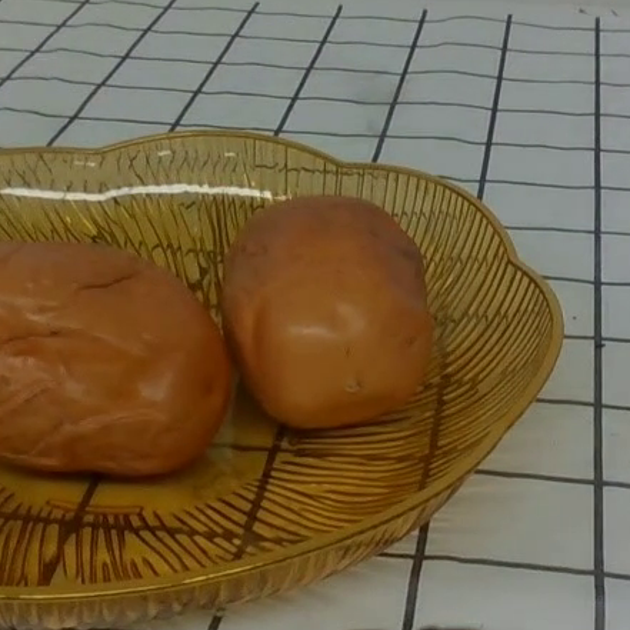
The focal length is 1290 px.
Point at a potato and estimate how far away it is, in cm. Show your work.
Pixel: (53, 342)
Edge pixels: (53, 472), (67, 243)
Apparent size = √((67 - 53)² + (472 - 243)²) = 229 px
Real size ≈ 6.2 cm
Distance = focal length × real size / apparent size = 1290 × 6.2 / 229 = 34.9 cm
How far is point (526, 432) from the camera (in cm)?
39.7
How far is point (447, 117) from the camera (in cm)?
59.5
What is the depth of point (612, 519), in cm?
36.3
